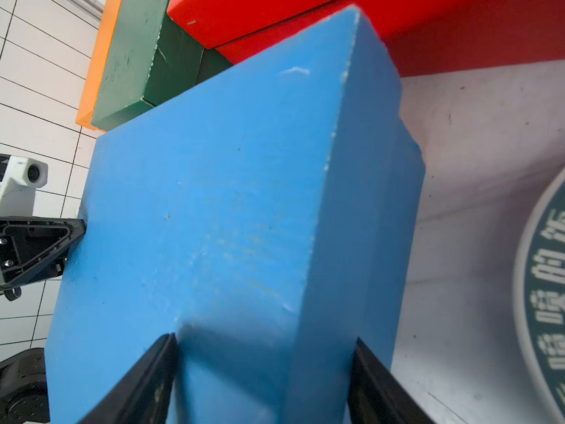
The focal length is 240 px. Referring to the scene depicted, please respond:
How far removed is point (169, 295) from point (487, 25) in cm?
19.1

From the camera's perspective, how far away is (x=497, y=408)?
0.392ft

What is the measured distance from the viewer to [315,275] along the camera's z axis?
6.7cm

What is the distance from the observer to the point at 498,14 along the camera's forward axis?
0.379 ft

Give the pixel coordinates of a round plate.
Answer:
(561, 293)

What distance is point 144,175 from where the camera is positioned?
0.151 meters

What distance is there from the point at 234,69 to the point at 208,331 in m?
0.099

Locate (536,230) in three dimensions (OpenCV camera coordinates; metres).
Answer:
(0.103, 0.007, 0.106)

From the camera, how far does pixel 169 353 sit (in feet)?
0.265

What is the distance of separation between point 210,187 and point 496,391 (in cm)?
15.9

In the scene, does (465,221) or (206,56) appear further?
(206,56)

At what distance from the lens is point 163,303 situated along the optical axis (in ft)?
0.346

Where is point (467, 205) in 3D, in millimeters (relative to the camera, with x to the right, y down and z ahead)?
(102, -3, 142)

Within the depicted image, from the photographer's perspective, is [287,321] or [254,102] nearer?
[287,321]

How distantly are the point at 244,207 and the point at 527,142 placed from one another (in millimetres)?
149

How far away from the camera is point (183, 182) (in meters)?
0.113

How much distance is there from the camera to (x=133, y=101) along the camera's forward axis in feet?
0.639

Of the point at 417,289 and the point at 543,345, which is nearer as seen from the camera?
the point at 543,345
